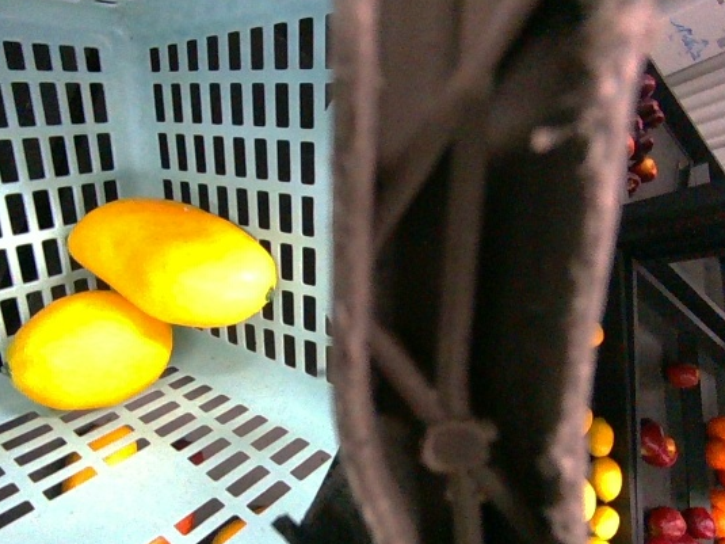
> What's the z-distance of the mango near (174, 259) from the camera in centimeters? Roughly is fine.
26 cm
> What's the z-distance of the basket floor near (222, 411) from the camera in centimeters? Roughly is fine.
28 cm
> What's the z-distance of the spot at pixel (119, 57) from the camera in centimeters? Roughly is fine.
29 cm
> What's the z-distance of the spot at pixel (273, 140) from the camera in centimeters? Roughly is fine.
27 cm
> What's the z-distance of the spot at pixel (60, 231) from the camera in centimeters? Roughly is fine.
29 cm
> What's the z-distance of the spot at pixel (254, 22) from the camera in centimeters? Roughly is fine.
25 cm
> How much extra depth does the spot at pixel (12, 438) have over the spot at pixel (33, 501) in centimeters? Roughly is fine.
3 cm
